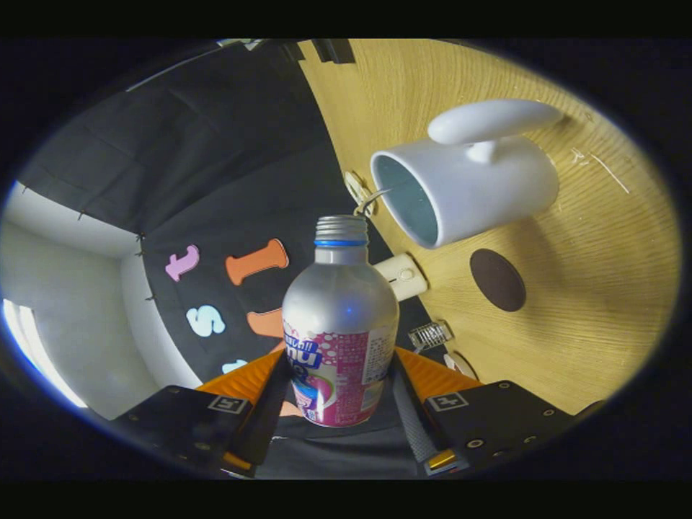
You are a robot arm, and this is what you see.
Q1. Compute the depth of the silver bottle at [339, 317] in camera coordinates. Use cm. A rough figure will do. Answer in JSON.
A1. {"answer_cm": 10}

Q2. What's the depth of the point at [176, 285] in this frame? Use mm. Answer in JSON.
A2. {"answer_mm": 776}

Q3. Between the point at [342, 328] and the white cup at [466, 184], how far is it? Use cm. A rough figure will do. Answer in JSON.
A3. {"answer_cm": 9}

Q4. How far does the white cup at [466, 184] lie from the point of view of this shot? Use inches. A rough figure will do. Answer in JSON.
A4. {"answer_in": 4}

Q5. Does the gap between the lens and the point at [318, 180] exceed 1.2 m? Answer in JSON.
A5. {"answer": false}

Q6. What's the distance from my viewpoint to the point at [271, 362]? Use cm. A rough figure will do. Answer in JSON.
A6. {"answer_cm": 11}

